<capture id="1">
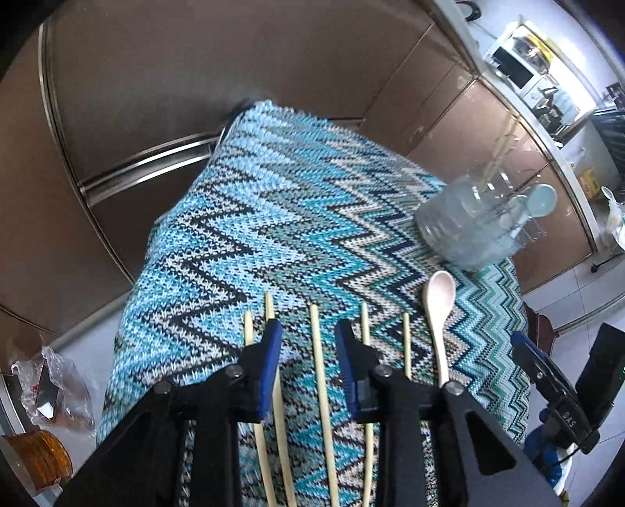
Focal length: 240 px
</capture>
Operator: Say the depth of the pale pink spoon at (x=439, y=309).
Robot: 21.7cm.
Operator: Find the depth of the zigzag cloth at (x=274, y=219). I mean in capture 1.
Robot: 20.1cm.
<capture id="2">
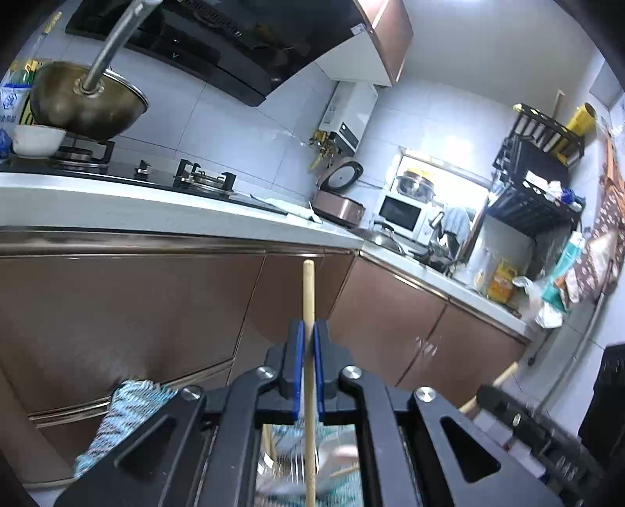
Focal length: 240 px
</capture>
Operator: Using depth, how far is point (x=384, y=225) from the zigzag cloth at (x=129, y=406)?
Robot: 115.4cm.
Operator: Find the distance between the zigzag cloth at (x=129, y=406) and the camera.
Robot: 26.7cm.
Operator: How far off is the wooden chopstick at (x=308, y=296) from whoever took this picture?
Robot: 12.7cm.
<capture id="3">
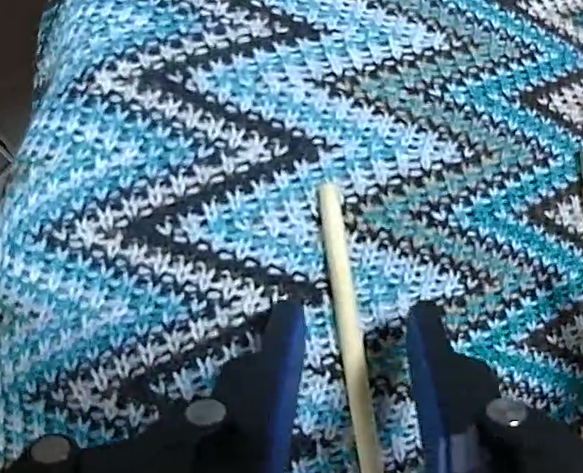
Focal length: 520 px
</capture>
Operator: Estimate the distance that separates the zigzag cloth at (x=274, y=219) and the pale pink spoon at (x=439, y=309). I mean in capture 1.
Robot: 18.5cm.
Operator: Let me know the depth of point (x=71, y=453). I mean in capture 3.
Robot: 7.7cm.
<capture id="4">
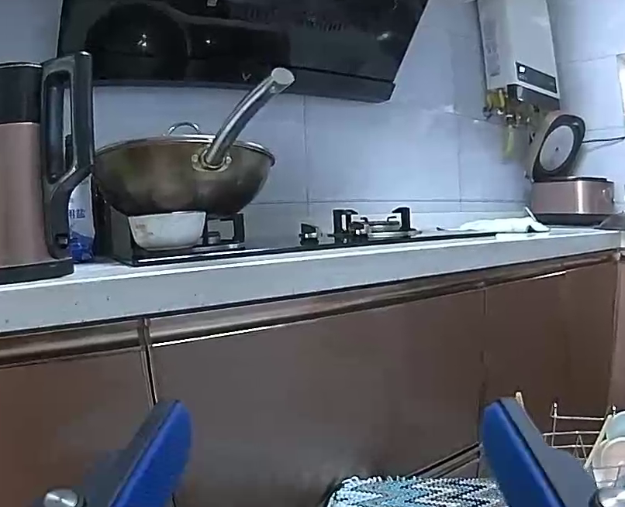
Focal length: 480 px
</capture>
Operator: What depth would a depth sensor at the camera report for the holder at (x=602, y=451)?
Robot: 41.4cm.
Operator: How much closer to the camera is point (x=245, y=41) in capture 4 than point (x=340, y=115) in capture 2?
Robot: 18.8cm.
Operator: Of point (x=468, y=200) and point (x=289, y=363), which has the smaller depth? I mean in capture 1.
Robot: Point (x=289, y=363).
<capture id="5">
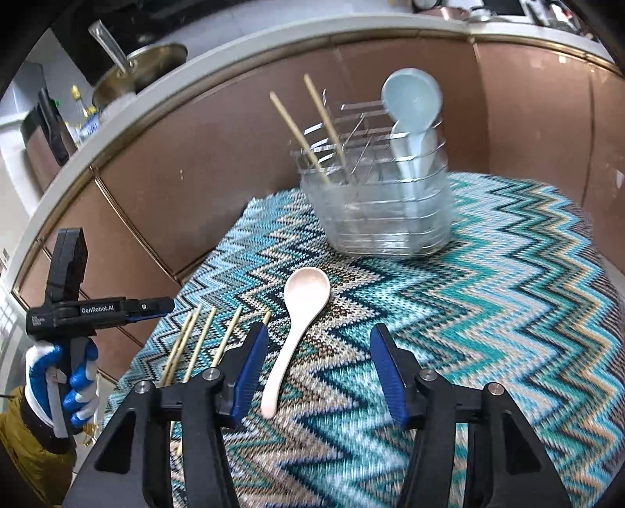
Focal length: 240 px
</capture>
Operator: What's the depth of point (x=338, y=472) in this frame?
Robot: 12.1cm.
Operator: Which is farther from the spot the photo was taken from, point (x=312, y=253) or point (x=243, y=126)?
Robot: Point (x=243, y=126).
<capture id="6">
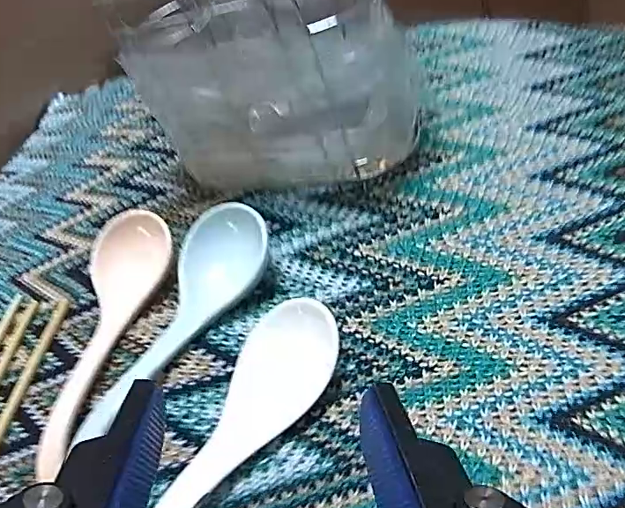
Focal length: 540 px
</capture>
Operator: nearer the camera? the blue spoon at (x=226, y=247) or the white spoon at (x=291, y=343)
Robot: The white spoon.
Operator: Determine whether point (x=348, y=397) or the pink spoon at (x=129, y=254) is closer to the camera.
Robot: Point (x=348, y=397).
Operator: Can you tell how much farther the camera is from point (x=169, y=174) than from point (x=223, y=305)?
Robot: 10.2cm.
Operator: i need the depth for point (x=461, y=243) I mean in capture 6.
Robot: 23.5cm.
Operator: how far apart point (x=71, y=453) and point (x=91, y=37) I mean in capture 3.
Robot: 11.2cm.
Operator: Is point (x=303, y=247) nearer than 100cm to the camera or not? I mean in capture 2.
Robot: Yes.
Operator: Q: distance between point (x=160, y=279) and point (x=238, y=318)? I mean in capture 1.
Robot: 6.2cm.
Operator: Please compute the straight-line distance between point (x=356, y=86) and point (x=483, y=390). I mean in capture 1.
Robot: 53.2cm.
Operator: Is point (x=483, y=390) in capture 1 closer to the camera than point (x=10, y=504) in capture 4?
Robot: Yes.
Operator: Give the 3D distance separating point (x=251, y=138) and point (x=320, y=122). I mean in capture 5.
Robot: 15.1cm.
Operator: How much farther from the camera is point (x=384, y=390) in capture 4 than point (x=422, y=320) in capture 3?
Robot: 57.1cm.
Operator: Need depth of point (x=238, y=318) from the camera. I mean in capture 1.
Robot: 15.6cm.
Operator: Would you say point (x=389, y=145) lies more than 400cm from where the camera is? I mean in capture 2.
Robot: No.
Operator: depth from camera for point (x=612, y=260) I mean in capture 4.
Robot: 106.7cm.
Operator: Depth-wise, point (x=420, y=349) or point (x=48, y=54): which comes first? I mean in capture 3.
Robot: Point (x=420, y=349).
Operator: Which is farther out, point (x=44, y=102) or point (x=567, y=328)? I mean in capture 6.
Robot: Point (x=44, y=102).
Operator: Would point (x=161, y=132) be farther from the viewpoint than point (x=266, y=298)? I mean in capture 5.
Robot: Yes.
